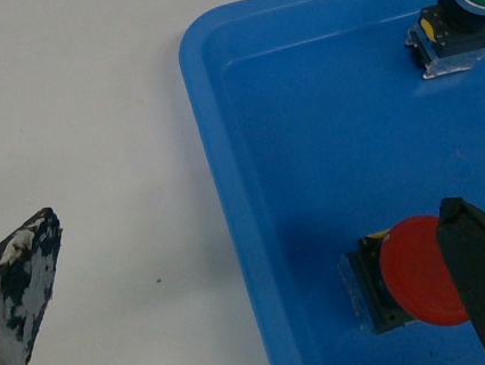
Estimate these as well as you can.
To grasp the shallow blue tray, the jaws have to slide right.
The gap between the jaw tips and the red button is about 4 inches.
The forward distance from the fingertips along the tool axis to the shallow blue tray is 6 inches.
